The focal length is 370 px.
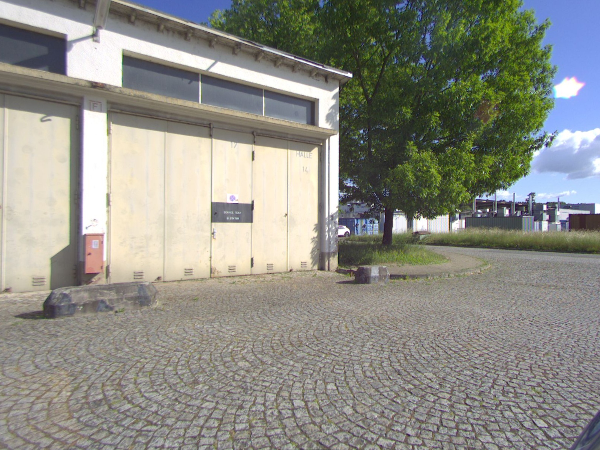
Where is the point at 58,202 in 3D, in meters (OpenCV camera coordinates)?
(-4.70, -0.42, 7.47)

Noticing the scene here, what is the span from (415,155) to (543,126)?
9.75m

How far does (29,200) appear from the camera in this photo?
23.7 feet

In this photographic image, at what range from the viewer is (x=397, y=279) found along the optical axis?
9.90 meters

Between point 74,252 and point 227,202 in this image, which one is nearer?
point 74,252

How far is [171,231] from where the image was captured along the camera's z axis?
8.61 m

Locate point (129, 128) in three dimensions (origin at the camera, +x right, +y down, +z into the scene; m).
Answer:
(-3.64, -2.00, 8.14)

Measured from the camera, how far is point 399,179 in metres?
12.1

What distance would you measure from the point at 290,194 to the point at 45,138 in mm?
5537

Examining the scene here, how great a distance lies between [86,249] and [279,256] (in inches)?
177

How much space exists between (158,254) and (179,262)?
489 mm

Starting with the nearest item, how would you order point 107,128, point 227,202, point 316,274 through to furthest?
1. point 107,128
2. point 227,202
3. point 316,274

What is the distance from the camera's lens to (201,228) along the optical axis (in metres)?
8.96

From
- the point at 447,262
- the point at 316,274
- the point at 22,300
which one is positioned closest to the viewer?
the point at 22,300

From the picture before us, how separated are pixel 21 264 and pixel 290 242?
19.1 ft

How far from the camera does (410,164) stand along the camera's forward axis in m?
11.6

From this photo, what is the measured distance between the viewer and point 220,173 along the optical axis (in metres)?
9.23

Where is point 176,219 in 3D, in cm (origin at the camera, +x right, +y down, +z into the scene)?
(-282, -11, 869)

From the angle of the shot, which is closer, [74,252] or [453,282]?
[74,252]

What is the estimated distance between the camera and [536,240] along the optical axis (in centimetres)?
2648

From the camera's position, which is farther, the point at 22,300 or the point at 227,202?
the point at 227,202

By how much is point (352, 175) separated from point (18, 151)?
9943mm

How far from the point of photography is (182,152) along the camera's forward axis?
8.72m
